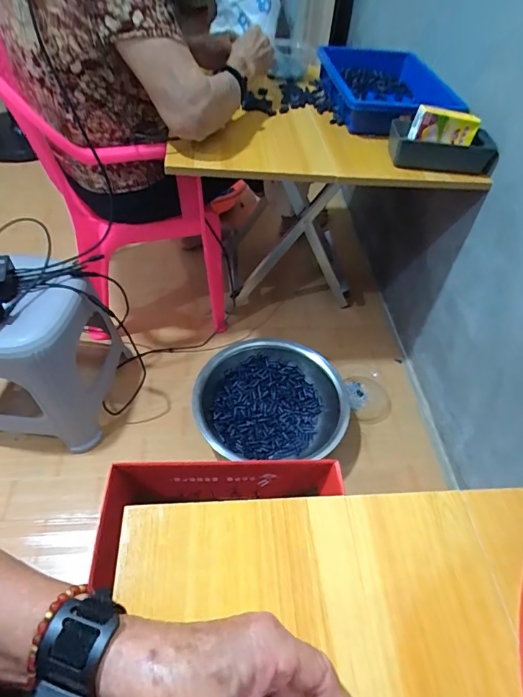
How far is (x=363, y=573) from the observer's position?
0.34m

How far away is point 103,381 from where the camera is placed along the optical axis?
41.25 inches

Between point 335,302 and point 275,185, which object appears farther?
point 335,302

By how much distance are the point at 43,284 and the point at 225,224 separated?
2.670ft

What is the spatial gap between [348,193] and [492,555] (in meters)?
1.42

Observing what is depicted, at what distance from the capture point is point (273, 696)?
265mm

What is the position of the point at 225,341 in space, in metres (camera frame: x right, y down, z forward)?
(-0.099, -0.019, 1.158)

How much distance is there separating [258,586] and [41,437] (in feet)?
2.57

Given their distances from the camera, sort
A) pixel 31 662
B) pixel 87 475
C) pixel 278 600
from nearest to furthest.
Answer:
1. pixel 31 662
2. pixel 278 600
3. pixel 87 475

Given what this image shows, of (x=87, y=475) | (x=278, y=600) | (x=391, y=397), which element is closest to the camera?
(x=278, y=600)

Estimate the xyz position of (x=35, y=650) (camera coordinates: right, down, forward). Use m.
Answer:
(-0.126, 0.168, 0.237)

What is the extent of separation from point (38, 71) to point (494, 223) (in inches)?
32.42

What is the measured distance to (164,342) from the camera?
1151 millimetres

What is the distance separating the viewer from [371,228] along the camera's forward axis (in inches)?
61.69

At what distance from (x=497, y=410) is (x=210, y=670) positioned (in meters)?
0.76

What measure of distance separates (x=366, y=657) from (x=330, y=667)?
5.8cm

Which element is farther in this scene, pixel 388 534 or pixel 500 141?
pixel 500 141

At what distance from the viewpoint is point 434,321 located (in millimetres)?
1033

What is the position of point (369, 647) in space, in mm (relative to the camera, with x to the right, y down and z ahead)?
(78, 217, 308)

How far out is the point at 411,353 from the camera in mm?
1155

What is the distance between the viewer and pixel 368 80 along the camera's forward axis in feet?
3.48

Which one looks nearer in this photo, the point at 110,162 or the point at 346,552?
the point at 346,552

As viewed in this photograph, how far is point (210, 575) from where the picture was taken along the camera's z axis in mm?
332
